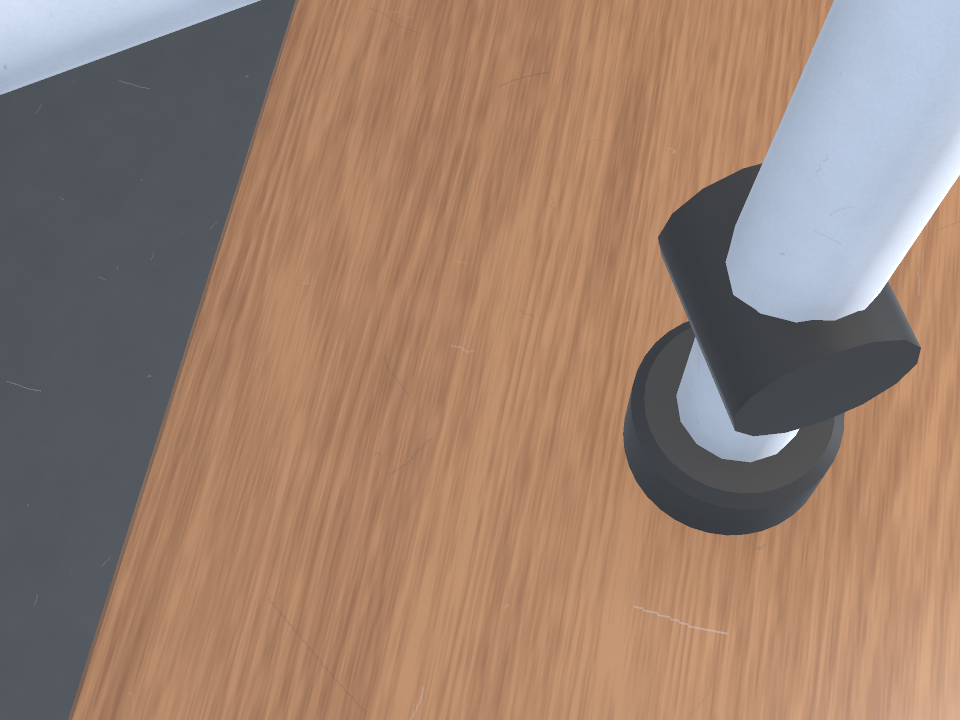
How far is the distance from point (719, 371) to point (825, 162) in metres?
0.085

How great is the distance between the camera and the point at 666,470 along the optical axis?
17.23 inches

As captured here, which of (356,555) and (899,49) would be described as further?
(356,555)

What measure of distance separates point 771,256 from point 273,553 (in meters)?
0.210

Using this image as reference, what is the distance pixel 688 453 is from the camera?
43.7 centimetres

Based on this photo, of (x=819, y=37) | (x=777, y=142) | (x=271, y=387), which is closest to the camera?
(x=819, y=37)

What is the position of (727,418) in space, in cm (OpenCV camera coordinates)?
(7.5, 1.8, 41.1)

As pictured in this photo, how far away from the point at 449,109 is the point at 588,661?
22.3 cm

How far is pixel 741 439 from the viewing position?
1.379ft

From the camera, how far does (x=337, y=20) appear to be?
55.5cm

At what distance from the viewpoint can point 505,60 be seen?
21.50 inches

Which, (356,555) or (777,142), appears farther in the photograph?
(356,555)

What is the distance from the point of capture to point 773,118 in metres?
0.534

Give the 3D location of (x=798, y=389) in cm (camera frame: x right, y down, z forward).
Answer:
(8.4, 0.8, 35.9)

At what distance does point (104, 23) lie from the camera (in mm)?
224

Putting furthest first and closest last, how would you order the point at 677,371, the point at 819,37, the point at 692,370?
the point at 677,371 → the point at 692,370 → the point at 819,37

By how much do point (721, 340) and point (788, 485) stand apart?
0.091 m

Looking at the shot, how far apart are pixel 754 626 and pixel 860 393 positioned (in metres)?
0.107

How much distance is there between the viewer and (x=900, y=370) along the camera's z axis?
371 mm

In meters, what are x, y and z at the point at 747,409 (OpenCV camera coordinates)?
(0.071, 0.013, 0.361)

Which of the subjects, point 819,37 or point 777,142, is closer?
point 819,37

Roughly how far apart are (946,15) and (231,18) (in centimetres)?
149.5

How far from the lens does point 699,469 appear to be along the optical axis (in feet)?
1.428
